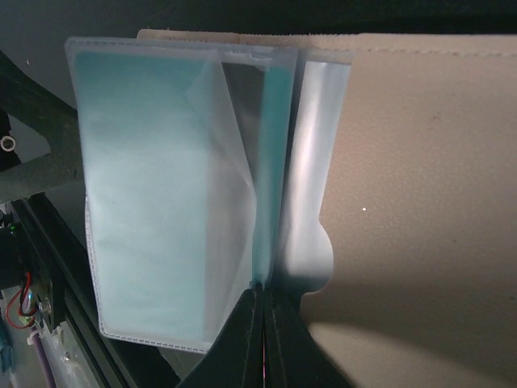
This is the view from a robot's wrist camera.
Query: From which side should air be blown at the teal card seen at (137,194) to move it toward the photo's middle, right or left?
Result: left
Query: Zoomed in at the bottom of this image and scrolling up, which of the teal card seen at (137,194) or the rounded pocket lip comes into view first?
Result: the rounded pocket lip
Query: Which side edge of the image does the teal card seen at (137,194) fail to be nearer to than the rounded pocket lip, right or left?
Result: right
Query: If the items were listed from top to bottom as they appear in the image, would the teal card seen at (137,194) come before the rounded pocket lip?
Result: yes
